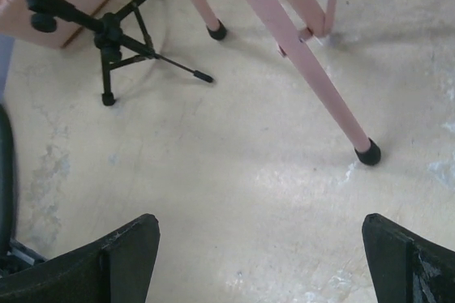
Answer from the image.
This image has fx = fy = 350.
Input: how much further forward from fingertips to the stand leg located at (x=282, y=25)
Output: 108mm from the fingertips.
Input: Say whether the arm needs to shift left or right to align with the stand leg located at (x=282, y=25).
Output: Right.
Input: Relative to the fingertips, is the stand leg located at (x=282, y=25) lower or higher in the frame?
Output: The stand leg located at (x=282, y=25) is higher in the frame.
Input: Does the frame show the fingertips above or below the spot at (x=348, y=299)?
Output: In the frame, the fingertips are above the spot at (x=348, y=299).
